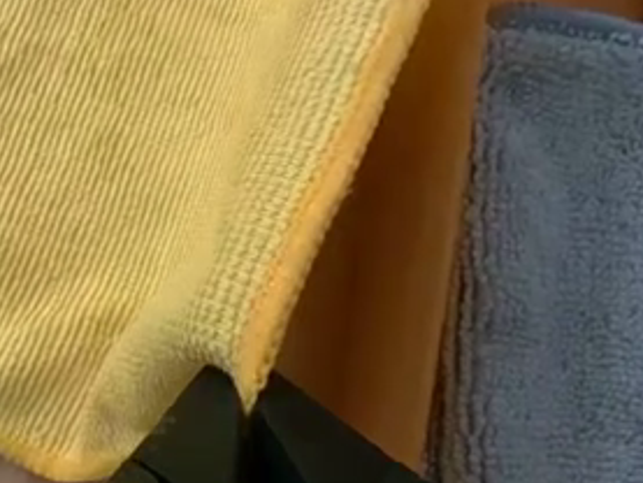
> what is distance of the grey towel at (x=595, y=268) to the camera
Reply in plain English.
169 mm, roughly.
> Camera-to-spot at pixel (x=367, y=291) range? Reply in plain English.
The camera is 173 mm from the spot at pixel (x=367, y=291).
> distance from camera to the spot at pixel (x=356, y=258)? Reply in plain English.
Close to 175 mm.
